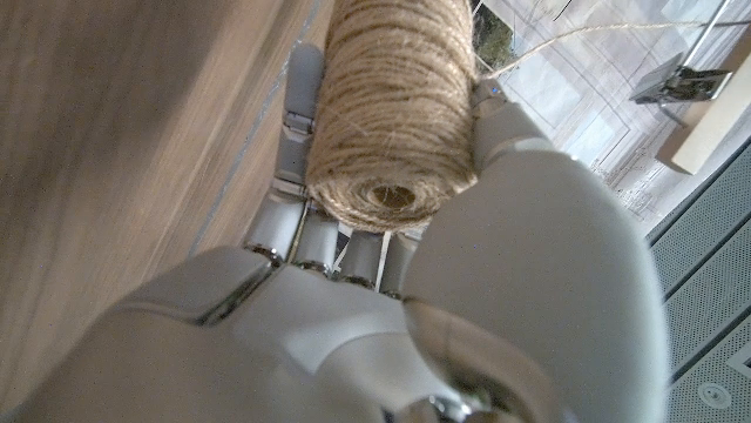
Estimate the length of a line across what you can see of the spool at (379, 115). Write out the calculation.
True size ~ 5.8 cm
Opposite edges: (315, 115), (471, 116)
Size in the image = sqrt((471 - 315)**2 + (116 - 115)**2) = 156 px
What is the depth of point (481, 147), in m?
0.09
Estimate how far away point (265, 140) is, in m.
0.39
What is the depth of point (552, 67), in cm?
54.4
